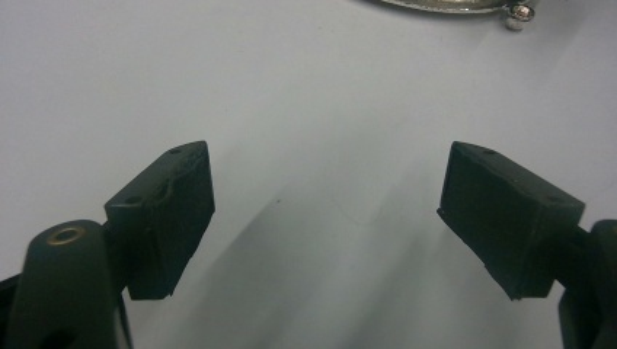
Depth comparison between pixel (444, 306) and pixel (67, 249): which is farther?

Between pixel (444, 306) and pixel (67, 249), the one lying at greater depth is pixel (444, 306).

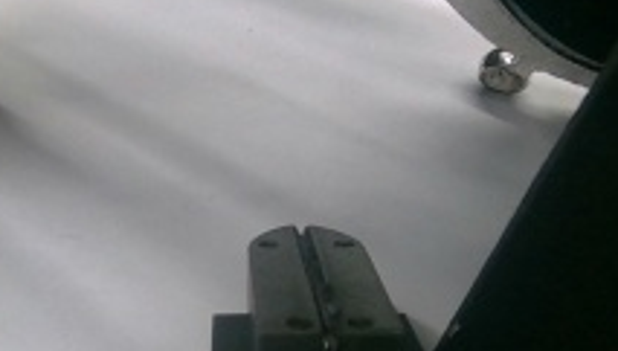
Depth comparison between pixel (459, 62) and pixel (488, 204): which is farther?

Between pixel (459, 62) and pixel (488, 204), the one lying at greater depth is pixel (459, 62).

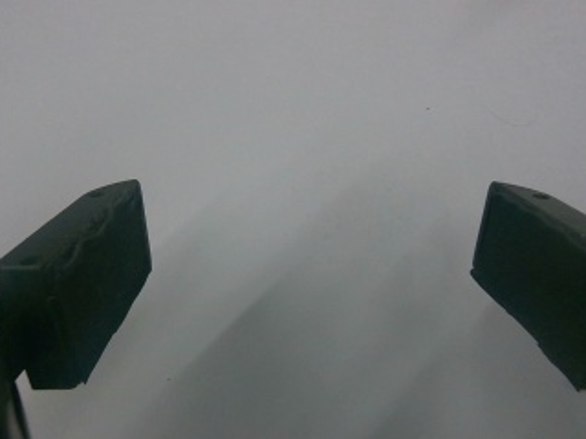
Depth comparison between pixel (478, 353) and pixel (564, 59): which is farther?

Between pixel (478, 353) and pixel (564, 59), the one lying at greater depth is pixel (564, 59).

